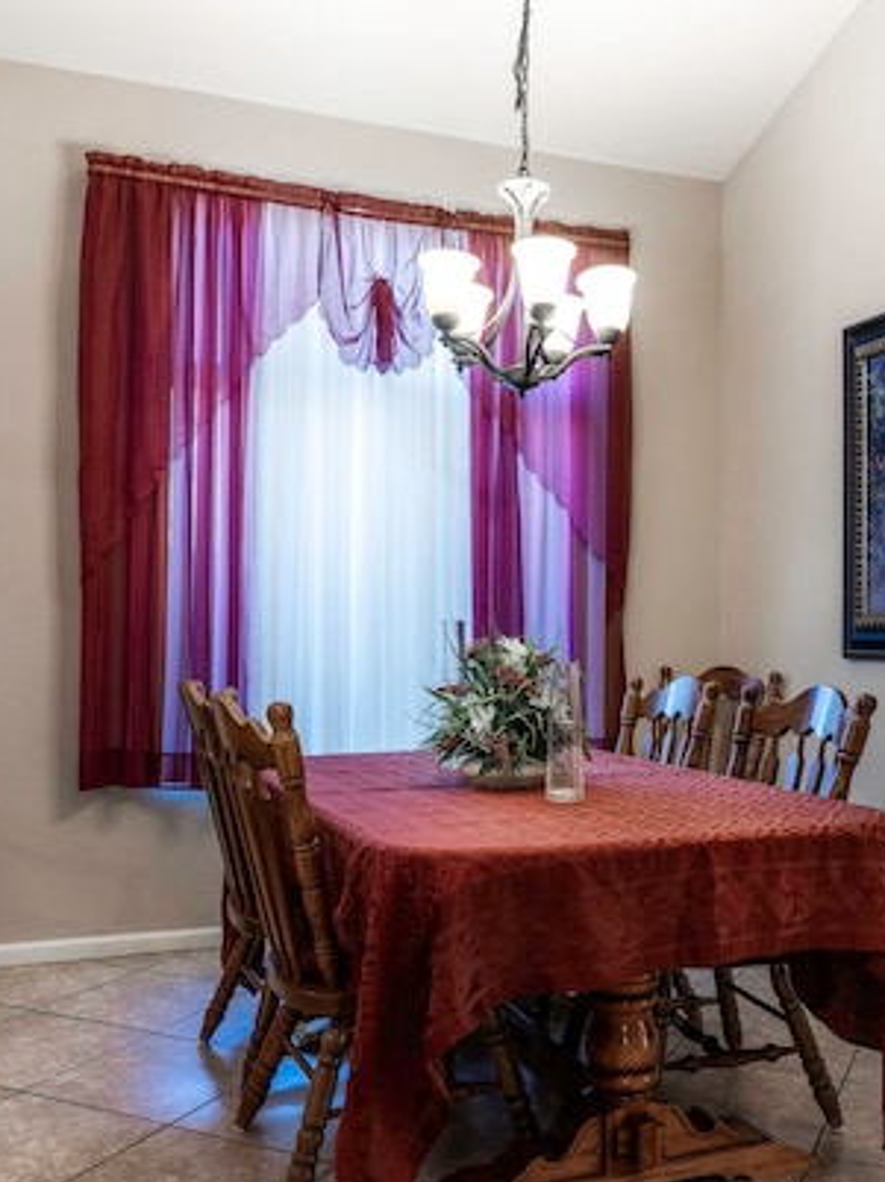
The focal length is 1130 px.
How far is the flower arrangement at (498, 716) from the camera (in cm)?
250.2
